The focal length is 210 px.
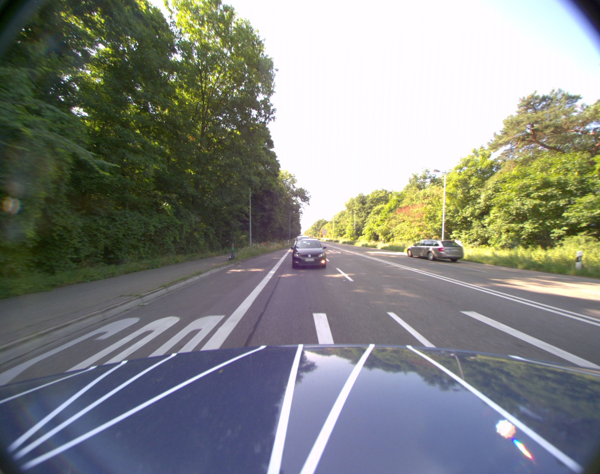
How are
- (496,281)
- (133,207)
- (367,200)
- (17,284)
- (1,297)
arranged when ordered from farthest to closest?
(367,200) → (133,207) → (496,281) → (17,284) → (1,297)

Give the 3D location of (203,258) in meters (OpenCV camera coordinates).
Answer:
(-7.25, 1.45, 15.62)

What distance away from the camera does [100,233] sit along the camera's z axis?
922 cm

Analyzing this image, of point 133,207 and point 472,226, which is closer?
point 133,207

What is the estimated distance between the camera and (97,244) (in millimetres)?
9030

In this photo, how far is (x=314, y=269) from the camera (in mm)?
10890

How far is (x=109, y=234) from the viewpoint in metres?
9.35

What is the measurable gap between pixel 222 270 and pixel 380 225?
130 feet

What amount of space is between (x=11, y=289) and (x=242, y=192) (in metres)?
11.7

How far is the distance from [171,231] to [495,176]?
29007 mm

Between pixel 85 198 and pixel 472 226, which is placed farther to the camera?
pixel 472 226

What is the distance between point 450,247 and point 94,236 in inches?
700

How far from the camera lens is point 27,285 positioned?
20.0 ft

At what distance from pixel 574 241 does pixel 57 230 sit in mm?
27295

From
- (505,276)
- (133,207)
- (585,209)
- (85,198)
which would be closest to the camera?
(505,276)

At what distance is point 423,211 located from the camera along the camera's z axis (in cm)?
2926

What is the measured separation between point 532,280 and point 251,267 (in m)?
12.4

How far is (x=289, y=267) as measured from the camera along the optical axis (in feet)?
37.5

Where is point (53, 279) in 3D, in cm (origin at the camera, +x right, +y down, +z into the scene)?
(-864, 141, 734)

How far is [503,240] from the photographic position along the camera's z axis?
18699 mm

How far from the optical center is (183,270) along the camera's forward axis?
10373mm

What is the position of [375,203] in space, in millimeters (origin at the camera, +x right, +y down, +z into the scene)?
(21771, -10370, 61516)

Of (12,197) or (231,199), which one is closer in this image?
(12,197)
